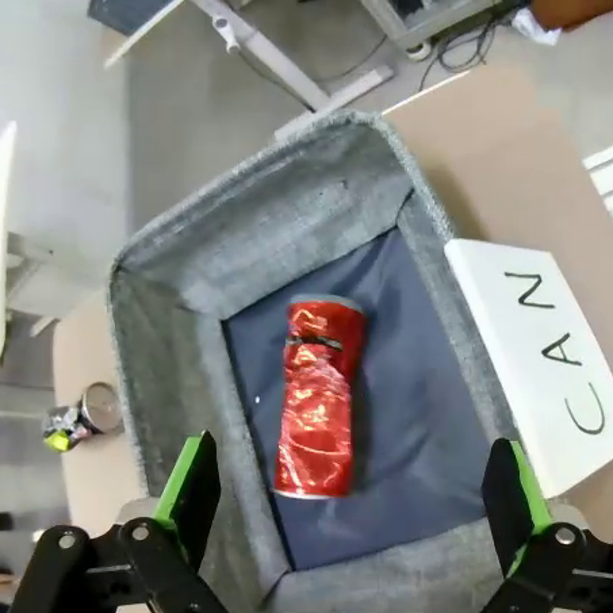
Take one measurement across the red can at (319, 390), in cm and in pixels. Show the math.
Real size ≈ 14.1 cm
Opposite edges: (310, 498), (328, 300)
Size in the image = √((328 − 310)² + (498 − 300)²) = 199 px
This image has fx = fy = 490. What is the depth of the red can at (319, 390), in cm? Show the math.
Distance from the camera = focal length × real size ÷ size in the image = 490 × 14.1 ÷ 199 = 34.7 cm
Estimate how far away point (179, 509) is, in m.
0.106
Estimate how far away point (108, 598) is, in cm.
8.9
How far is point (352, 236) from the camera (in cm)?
38.2
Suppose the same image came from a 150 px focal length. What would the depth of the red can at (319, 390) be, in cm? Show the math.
Distance from the camera = focal length × real size ÷ size in the image = 150 × 14.1 ÷ 199 = 10.6 cm
